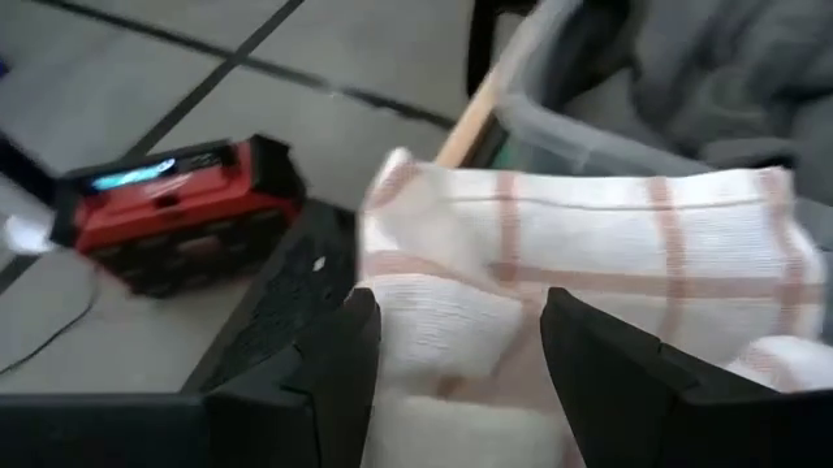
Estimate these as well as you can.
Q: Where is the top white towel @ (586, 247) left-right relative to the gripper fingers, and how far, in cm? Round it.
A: 5 cm right to line up with the top white towel @ (586, 247).
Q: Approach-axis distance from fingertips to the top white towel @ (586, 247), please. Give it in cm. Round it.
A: 4 cm from the fingertips.
